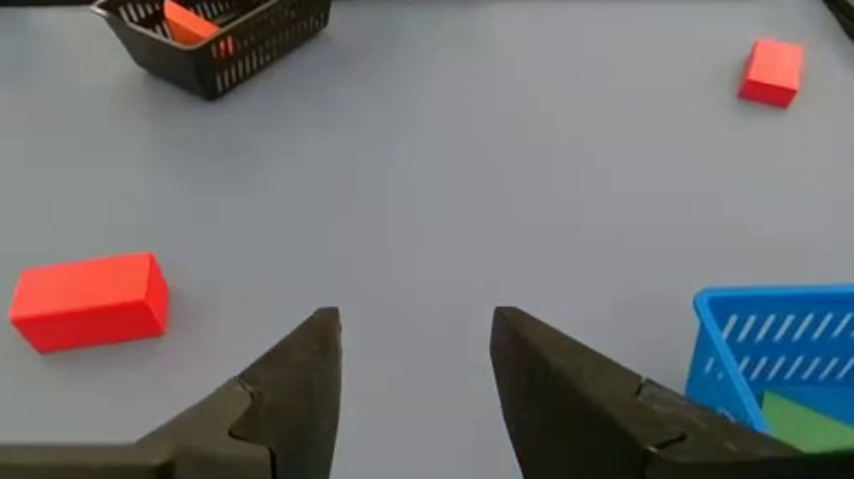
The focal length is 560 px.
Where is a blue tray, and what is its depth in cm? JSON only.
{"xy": [806, 342], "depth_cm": 21.4}
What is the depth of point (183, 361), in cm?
25.4
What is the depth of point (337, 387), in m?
0.093
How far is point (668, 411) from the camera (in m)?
0.064
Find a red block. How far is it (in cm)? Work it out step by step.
Pixel: (89, 302)
Edges: (82, 262), (94, 343)
Span in the image = √((94 - 82)² + (343 - 262)²) = 82 px
Real span ≈ 3.8 cm
Depth = focal length × real span / span in the image = 560 × 3.8 / 82 = 26.0 cm
